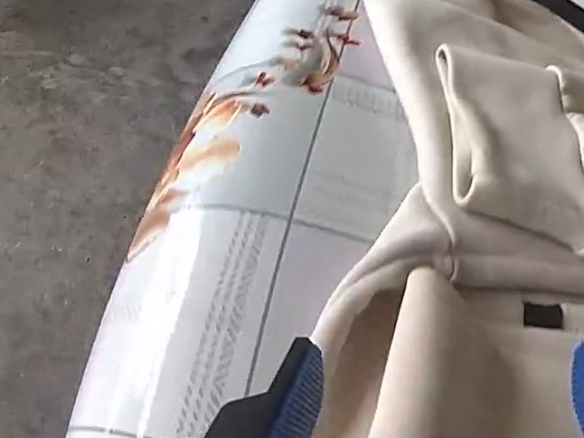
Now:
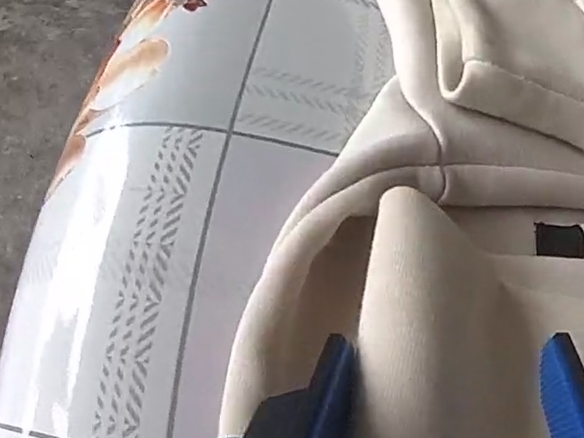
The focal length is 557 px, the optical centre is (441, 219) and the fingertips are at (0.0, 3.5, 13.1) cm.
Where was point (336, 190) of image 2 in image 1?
[372, 270]
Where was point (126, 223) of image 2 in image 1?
[205, 287]
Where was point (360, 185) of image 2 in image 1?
[390, 267]
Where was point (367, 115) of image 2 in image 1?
[397, 213]
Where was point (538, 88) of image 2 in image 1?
[530, 197]
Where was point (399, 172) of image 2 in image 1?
[419, 258]
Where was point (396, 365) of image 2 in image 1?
[411, 403]
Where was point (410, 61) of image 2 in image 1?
[431, 173]
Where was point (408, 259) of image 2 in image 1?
[425, 323]
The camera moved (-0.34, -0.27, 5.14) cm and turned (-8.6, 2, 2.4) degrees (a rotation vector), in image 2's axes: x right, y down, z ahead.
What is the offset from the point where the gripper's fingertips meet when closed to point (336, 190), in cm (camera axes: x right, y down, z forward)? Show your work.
Same point in image 1: (372, 270)
Lens distortion: small
Without the rotation = (372, 270) rotated by (8.6, -2, -2.4) degrees = (353, 190)
Disparity in x = 353 - 336 = 17 px
Pixels from centre = 353 - 441 = -88 px
Depth = (focal length * move right - pixels from centre * move ahead) / disparity = (557 * (-0.34) - (-88) * 5.14) / 17 = (-189.38 - (-452.32)) / 17 = 262.94 / 17 = 15.5 cm
Right of the camera = (x - centre x) * depth / focal length = (336 - 441) * 15.5 / 557 = -2.9 cm
Down from the camera = (y - centre y) * depth / focal length = (190 - 219) * 15.5 / 557 = -0.8 cm
From the fingertips = (right, down, depth) - fingertips = (-2.9, -0.8, 15.5) - (0.0, 3.5, 13.1) = (-2.9, -4.3, 2.4) cm
Between the fingers? no
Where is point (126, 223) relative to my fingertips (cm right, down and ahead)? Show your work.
Same point in image 1: (205, 287)
Lens distortion: too large to triangulate
Depth ~ 13.9 cm
Right of the camera ~ -8.9 cm
Down from the camera ~ 0.1 cm
From the fingertips = (right, down, depth) - fingertips = (-8.9, 0.1, 13.9) - (0.0, 3.5, 13.1) = (-8.9, -3.4, 0.8) cm
Between the fingers? no
